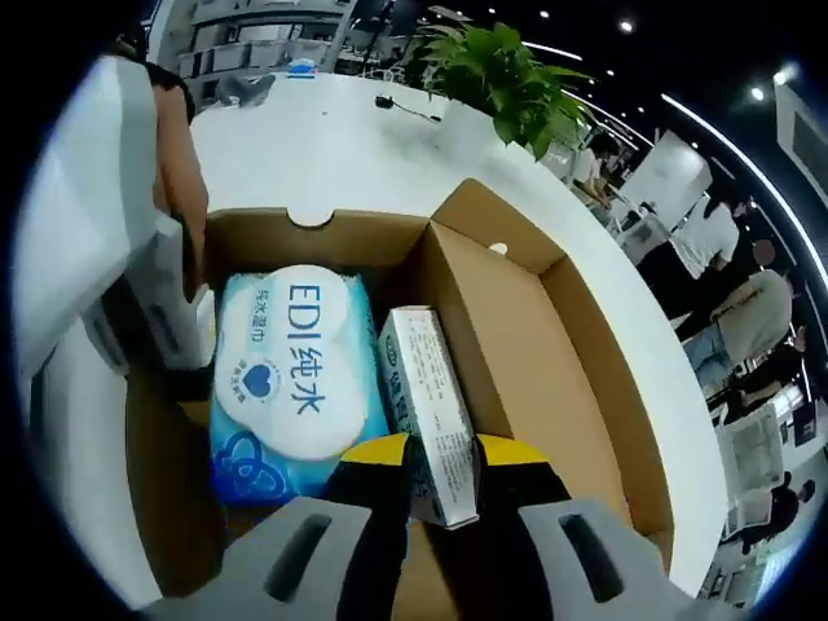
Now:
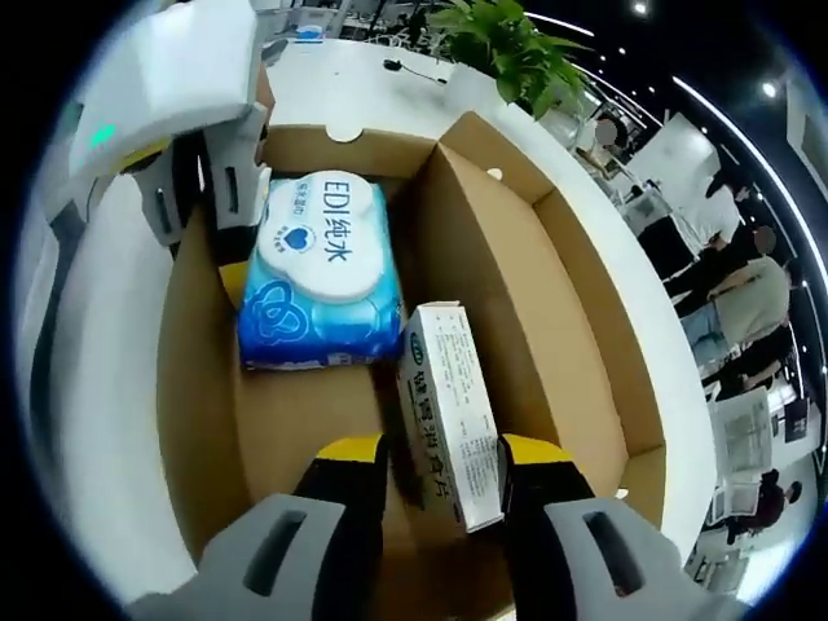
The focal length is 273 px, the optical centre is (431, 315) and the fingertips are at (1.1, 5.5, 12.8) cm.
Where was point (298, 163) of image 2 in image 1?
[260, 257]
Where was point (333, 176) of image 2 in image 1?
[300, 275]
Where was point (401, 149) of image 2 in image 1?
[384, 231]
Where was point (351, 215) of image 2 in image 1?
[322, 340]
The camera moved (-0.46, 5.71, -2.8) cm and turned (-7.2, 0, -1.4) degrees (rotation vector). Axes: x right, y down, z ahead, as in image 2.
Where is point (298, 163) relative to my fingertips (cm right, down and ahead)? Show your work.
Match in image 1: (260, 257)
Lens distortion: too large to triangulate
Depth ≈ 16.4 cm
Right of the camera ≈ -10.1 cm
Down from the camera ≈ -11.5 cm
Offset = (right, down, depth) - fingertips = (-10.1, -11.5, 16.4) - (1.1, 5.5, 12.8) = (-11.2, -17.0, 3.6) cm
Would closing now pinch that exact spot? no
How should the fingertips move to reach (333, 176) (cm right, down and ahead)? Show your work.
Match in image 1: (300, 275)
Lens distortion: too large to triangulate
Depth ≈ 17.1 cm
Right of the camera ≈ -7.2 cm
Down from the camera ≈ -10.2 cm
Offset = (right, down, depth) - fingertips = (-7.2, -10.2, 17.1) - (1.1, 5.5, 12.8) = (-8.3, -15.7, 4.3) cm
Would closing now pinch that exact spot? no
